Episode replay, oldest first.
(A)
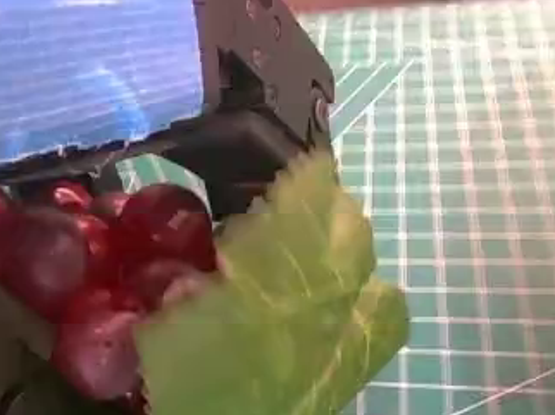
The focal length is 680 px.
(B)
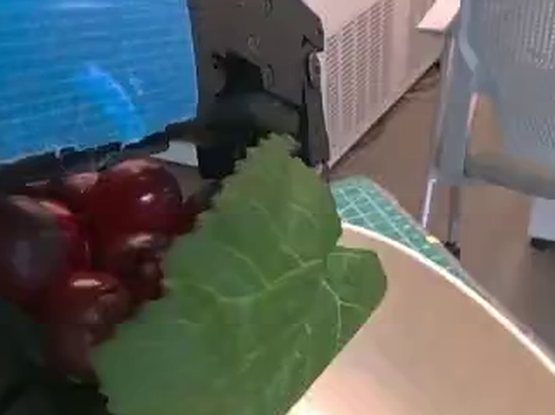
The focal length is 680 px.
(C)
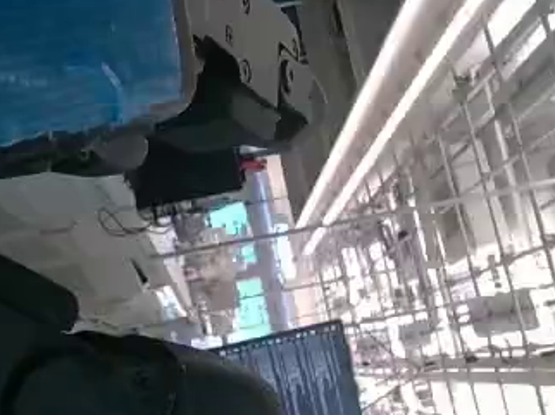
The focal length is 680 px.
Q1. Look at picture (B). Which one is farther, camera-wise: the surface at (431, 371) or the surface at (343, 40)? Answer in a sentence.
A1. Of the surface at (431, 371) and the surface at (343, 40), the one farther from the camera is the surface at (343, 40).

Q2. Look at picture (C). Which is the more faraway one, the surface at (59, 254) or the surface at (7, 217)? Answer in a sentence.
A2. Seen from the camera, of the surface at (59, 254) and the surface at (7, 217) the further one is the surface at (59, 254).

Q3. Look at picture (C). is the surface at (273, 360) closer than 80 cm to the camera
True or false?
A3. False

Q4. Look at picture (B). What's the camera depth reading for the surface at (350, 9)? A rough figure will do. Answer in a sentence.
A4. The photo places the surface at (350, 9) at a depth of 209 cm.

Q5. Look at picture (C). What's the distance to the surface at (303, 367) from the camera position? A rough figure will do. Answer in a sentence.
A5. The surface at (303, 367) is at a depth of 150 cm.

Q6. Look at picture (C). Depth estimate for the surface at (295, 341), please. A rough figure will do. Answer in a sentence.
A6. The photo places the surface at (295, 341) at a depth of 151 cm.

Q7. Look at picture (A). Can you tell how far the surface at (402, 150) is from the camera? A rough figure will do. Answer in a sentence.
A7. The surface at (402, 150) is at a depth of 23 cm.

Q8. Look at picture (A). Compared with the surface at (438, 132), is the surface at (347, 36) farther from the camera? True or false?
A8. True

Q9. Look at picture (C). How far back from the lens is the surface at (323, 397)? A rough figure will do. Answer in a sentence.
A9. The distance between the lens and the surface at (323, 397) is 148 cm.

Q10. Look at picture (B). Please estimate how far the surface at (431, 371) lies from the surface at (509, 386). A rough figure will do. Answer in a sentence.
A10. Taking depth into account, the surface at (431, 371) and the surface at (509, 386) are 3 cm apart.

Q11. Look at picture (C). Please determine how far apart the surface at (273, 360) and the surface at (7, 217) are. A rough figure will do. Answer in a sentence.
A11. The surface at (273, 360) and the surface at (7, 217) sit about 133 cm from each other.

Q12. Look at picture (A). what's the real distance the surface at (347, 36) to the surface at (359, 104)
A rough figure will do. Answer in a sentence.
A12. The Euclidean distance from the surface at (347, 36) to the surface at (359, 104) measures 5 cm.

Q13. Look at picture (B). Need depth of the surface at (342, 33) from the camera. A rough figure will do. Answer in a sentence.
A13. The surface at (342, 33) is at a depth of 208 cm.

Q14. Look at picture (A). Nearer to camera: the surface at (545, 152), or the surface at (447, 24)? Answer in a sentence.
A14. In the depth comparison of the surface at (545, 152) and the surface at (447, 24), the closer one is the surface at (545, 152).

